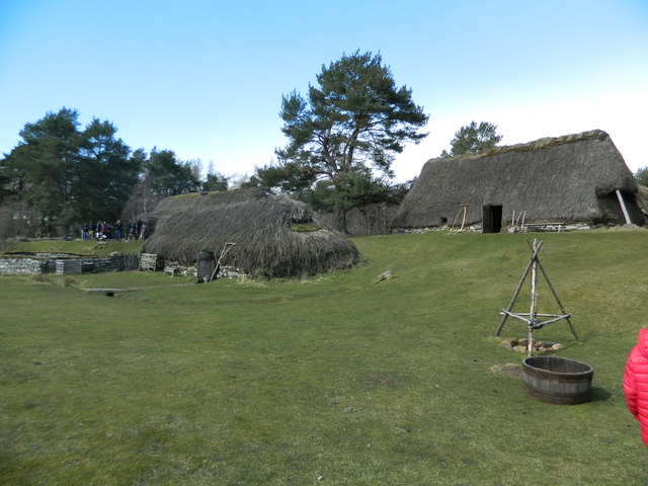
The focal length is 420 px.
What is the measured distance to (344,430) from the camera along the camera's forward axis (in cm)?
458

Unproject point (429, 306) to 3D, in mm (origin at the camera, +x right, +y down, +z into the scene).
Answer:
(3082, 1843, 12164)

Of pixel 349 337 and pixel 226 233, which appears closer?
pixel 349 337

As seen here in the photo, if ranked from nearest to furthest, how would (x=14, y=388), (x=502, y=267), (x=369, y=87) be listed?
1. (x=14, y=388)
2. (x=502, y=267)
3. (x=369, y=87)

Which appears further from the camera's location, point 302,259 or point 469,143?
point 469,143

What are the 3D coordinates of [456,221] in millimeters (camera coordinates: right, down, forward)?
(8682, -1430, 27438)

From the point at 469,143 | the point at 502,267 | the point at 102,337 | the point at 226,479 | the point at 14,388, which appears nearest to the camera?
the point at 226,479

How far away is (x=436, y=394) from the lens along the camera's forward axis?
580 centimetres

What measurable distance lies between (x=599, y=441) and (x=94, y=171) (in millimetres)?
52859

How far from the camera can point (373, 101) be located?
33.0m

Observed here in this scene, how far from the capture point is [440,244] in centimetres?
2141

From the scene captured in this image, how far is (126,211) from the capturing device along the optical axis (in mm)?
51812

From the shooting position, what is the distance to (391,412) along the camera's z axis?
16.9 ft

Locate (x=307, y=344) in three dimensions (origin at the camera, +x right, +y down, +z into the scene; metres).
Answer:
(-0.34, 2.10, 8.60)

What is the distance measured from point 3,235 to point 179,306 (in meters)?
36.0

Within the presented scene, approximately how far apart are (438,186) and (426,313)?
2053 centimetres

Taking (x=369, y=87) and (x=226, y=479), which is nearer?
(x=226, y=479)

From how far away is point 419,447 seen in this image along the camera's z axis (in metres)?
4.26

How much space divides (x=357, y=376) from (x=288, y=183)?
30.2 metres

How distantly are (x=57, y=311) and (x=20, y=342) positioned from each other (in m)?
4.42

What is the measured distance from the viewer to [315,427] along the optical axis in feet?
15.2

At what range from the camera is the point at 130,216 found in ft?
174

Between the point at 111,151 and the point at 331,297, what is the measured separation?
45.2m
